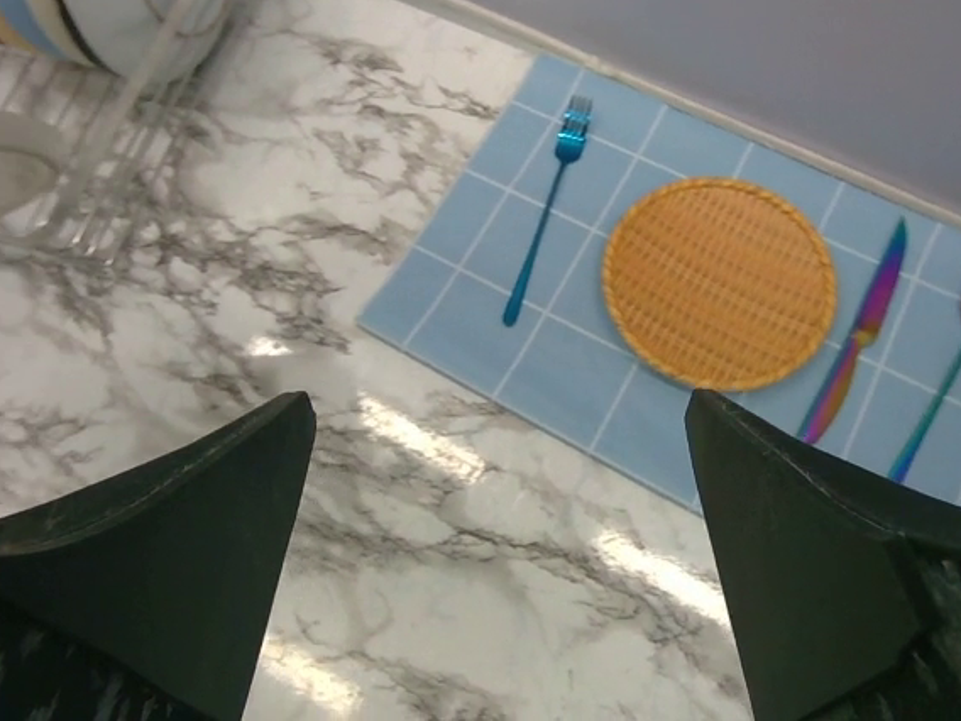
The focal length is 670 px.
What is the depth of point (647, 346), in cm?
49.8
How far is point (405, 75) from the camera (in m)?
0.624
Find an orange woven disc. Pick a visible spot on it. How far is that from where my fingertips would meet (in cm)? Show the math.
Where the fingertips would meet: pixel (496, 406), depth ≈ 14.9 cm
Orange woven disc: pixel (716, 268), depth ≈ 52.9 cm
Forward = object depth - fingertip depth = 52.9 - 14.9 = 38.0 cm
Right of the fingertips ≈ 16.0 cm
Down from the fingertips ≈ -6.0 cm
Distance = √(forward² + right² + down²) = √(38.0² + 16.0² + (-6.0)²) = 41.7 cm
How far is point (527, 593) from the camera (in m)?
0.464
